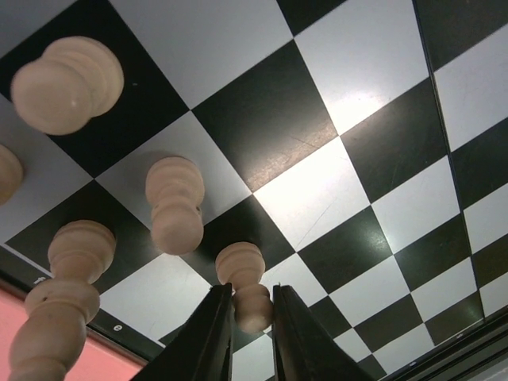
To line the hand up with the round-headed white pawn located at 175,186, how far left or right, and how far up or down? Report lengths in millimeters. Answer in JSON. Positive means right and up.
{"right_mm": -19, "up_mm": 41}

